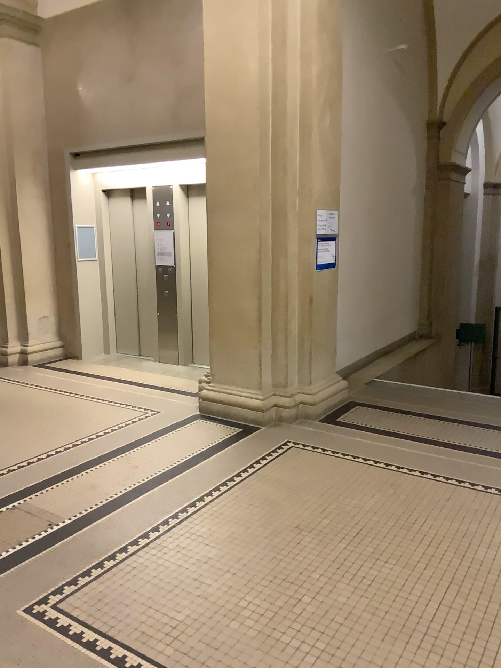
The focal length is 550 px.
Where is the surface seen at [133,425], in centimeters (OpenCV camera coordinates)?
(-99, 84, 471)

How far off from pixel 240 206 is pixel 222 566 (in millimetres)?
2904

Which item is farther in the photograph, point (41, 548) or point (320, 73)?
point (320, 73)

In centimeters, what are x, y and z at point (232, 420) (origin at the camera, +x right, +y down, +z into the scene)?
(-15, 82, 487)

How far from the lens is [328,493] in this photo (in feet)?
11.3

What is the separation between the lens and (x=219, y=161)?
15.3 ft

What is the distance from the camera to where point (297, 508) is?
327cm

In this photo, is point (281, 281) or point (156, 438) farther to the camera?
point (281, 281)

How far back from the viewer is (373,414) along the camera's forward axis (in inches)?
193

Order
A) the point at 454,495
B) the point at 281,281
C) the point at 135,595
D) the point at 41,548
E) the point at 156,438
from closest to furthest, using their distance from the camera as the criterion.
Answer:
the point at 135,595 < the point at 41,548 < the point at 454,495 < the point at 156,438 < the point at 281,281

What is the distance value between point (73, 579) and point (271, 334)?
8.76ft

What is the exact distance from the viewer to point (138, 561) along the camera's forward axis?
9.05 ft

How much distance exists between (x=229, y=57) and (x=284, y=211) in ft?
4.27

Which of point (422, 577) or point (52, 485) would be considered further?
point (52, 485)

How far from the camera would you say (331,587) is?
2.54 metres

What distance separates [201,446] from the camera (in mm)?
4273

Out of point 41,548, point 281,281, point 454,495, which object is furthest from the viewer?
point 281,281

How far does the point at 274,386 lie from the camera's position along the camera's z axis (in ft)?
16.0

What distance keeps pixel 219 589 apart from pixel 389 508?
3.94 feet

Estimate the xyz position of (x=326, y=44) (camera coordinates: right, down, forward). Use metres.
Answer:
(0.65, -2.38, 4.68)

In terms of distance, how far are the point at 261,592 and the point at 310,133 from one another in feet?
11.8

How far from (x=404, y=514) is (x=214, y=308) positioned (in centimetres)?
247

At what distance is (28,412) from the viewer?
16.3 feet
